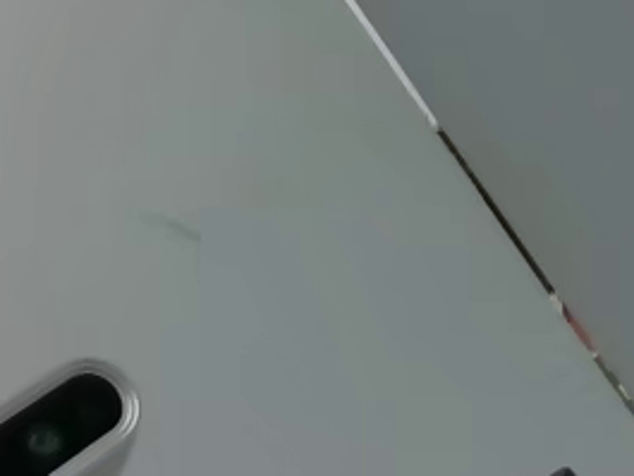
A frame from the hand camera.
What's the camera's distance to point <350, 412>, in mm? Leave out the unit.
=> 805
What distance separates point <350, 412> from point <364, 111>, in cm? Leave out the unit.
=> 17.4
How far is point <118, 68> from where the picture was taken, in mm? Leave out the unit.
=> 819
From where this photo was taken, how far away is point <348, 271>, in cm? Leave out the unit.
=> 81.8
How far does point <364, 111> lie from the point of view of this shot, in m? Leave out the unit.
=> 0.836
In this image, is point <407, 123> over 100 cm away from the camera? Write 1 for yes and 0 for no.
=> 0
